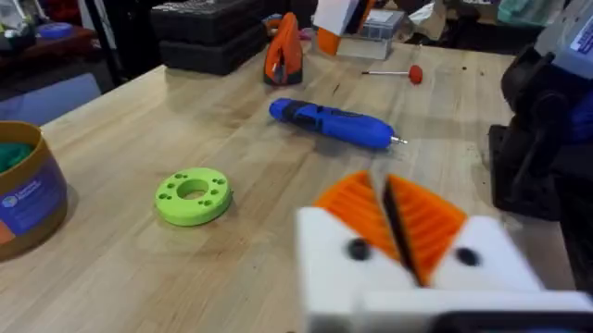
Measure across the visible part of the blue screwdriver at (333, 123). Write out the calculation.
True size ≈ 4.5 cm
Opposite edges: (330, 137), (338, 108)
Apparent size = √((338 - 330)² + (137 - 108)²) = 30 px
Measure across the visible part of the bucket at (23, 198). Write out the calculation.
True size ≈ 13.4 cm
Opposite edges: (34, 126), (34, 247)
Apparent size = 247 - 126 = 121 px
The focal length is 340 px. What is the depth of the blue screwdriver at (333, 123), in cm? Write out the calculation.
Distance = focal length × true size / apparent size = 340 × 4.5 / 30 = 51.0 cm
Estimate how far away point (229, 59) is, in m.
0.722
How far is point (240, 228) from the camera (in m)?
0.381
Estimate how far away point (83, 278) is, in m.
0.332
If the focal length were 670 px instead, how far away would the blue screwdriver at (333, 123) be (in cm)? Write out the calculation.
Distance = focal length × true size / apparent size = 670 × 4.5 / 30 = 100.5 cm
